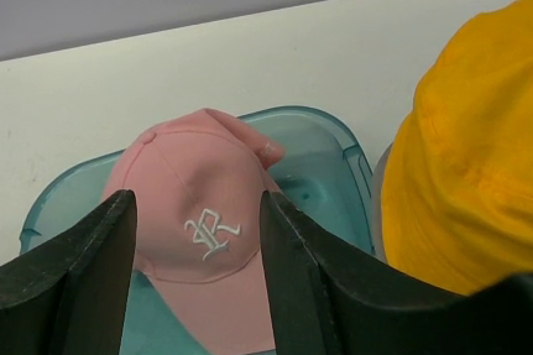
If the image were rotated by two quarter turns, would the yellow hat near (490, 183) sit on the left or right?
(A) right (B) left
(B)
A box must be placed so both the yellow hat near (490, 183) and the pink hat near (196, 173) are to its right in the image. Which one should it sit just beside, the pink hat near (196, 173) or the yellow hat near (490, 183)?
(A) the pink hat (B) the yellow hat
(A)
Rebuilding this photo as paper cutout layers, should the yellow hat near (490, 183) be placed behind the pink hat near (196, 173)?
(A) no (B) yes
(A)
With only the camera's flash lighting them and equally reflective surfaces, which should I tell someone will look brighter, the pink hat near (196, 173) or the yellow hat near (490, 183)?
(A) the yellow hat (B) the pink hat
(A)
